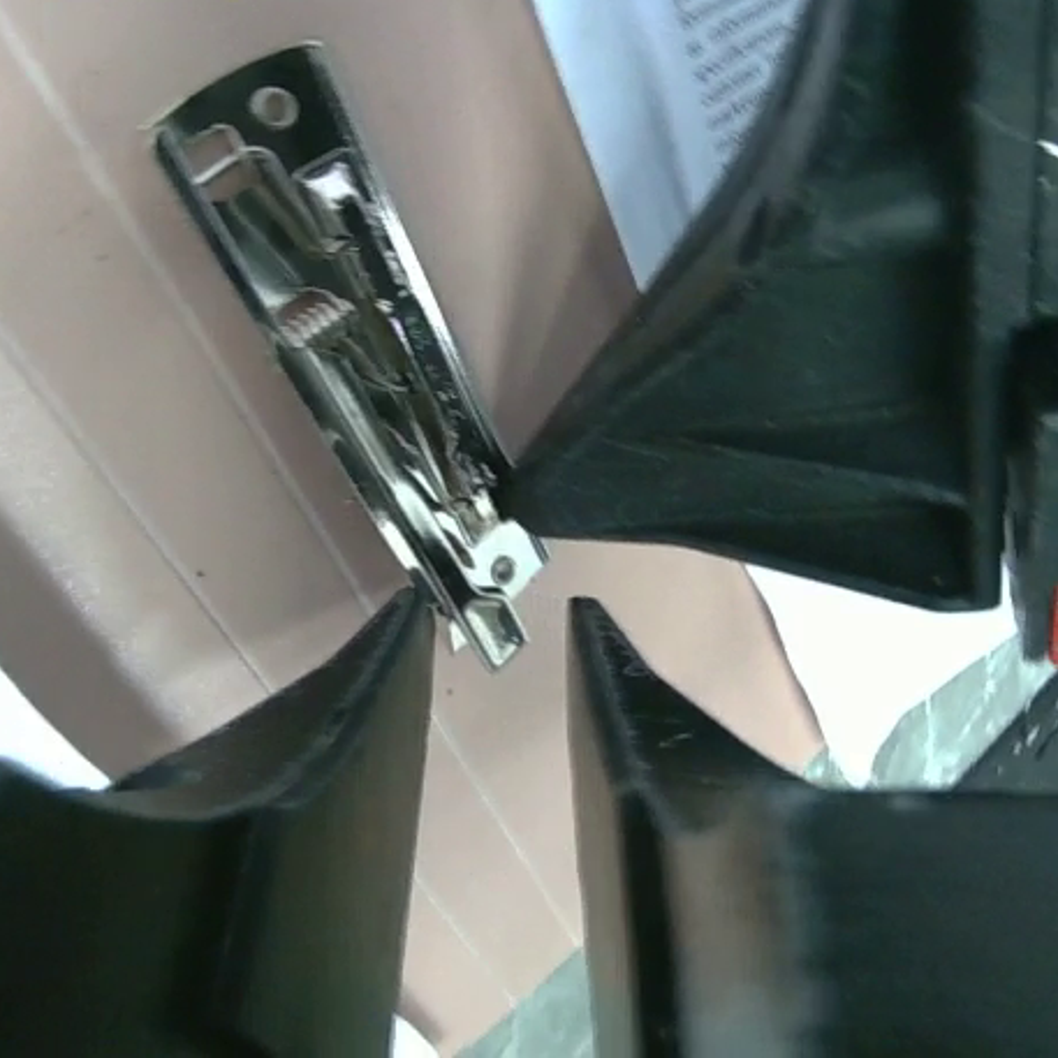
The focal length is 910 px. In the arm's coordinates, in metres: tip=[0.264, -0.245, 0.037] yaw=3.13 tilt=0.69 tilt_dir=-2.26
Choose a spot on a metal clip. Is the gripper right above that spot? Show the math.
Metal clip: at (262, 160)
Where the gripper would land: (460, 570)
Gap right in the image ~ -0.029 m
Gap up in the image ~ 0.071 m
Image right, in the arm's axes = (cos(yaw), sin(yaw)) = (cos(3.13), sin(3.13)) = (-1.000, 0.012)
Image up, in the arm's axes = (-sin(yaw), cos(yaw)) = (-0.012, -1.000)
Move = gap right * image right + gap up * image up = -0.029 * (-1.000, 0.012) + 0.071 * (-0.012, -1.000) = (0.028, -0.071) m
Target = tip + move = (0.264, -0.245) + (0.028, -0.071) = (0.292, -0.316) m
Length of the move = sqrt(0.028**2 + (-0.071)**2) = 0.076 m
Lined up (within 0.02 m)? 0.076 >= 0.02, so no
